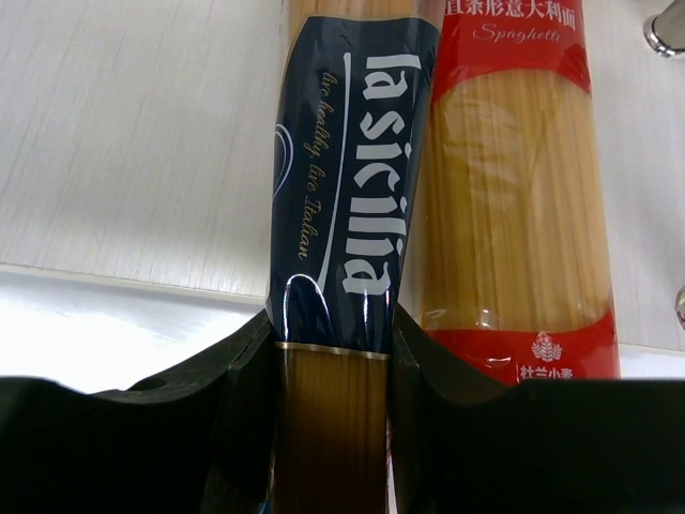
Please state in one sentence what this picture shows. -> The picture shows a black gripper at a package of pasta with a dark blue "lasicilia" label, beside a second package of spaghetti in red packaging.
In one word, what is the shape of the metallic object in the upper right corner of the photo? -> Cylindrical
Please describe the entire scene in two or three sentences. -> Two packages of long, straight pasta lie side by side on a pale surface, one with a dark blue label reading "lasicilia" and the other with red packaging bearing Chinese text and the word "Spaghetti". Two black gripper fingers extend from the lower edge of the image on either side of the dark blue package. Parts of shiny metallic objects are visible along the right edge.
Is pixel (244,150) less than 10 cm out from the lens? (yes/no) -> No
Find the distance between the dark blue label located at (343,214) and the camera. Measure in cm. -> About 10.5 cm
